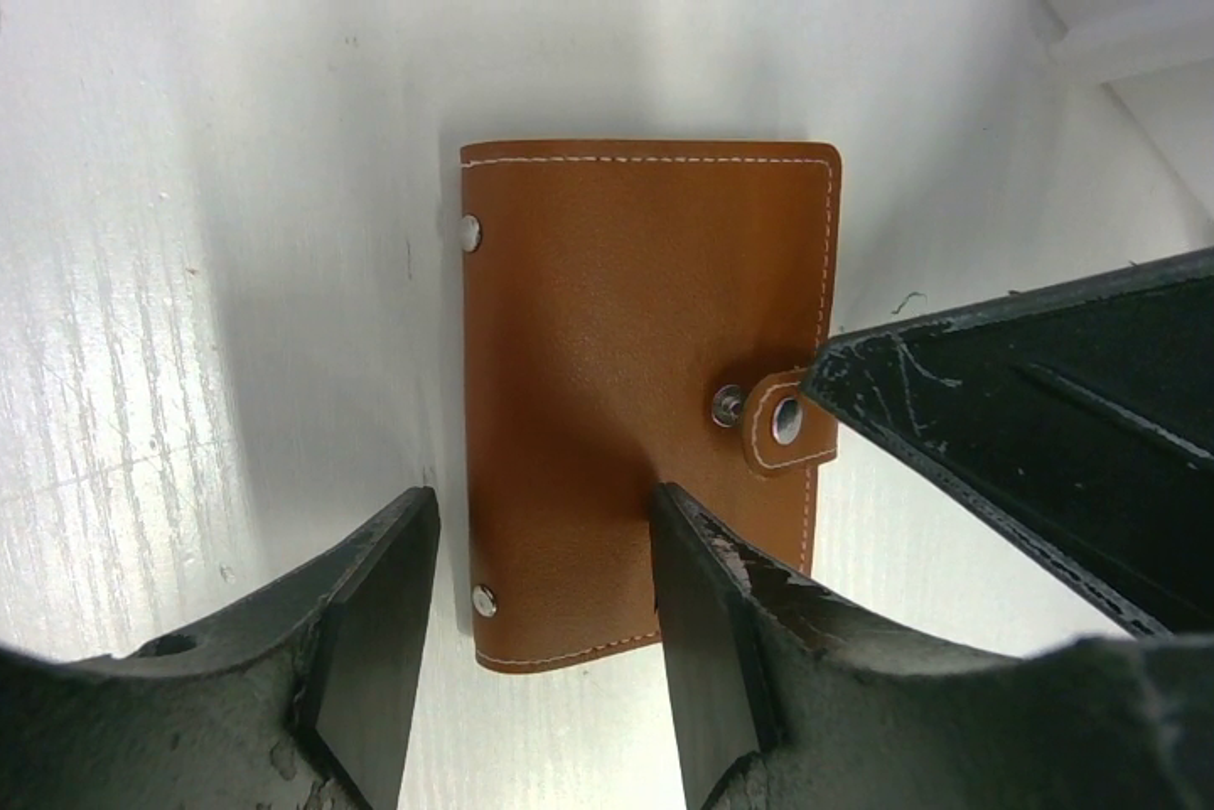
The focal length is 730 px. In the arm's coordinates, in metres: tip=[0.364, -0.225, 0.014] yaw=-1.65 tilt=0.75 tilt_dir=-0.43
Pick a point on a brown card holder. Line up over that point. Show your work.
Brown card holder: pixel (649, 262)
Spot straight below the gripper: (539, 498)
Gap right in the picture ≈ 0.019 m
Gap up in the picture ≈ 0.047 m
Picture right, in the arm's axes = (cos(yaw), sin(yaw)) = (cos(-1.65), sin(-1.65)) = (-0.079, -0.997)
Picture up, in the arm's axes = (-sin(yaw), cos(yaw)) = (0.997, -0.079)
Move = gap right × picture right + gap up × picture up = 0.019 × (-0.079, -0.997) + 0.047 × (0.997, -0.079) = (0.045, -0.023) m
New position = tip + move = (0.364, -0.225) + (0.045, -0.023) = (0.409, -0.248) m
Distance to move = √(0.045² + (-0.023)²) = 0.051 m
Already lined up (within 0.02 m)? 0.051 ≥ 0.02, so no
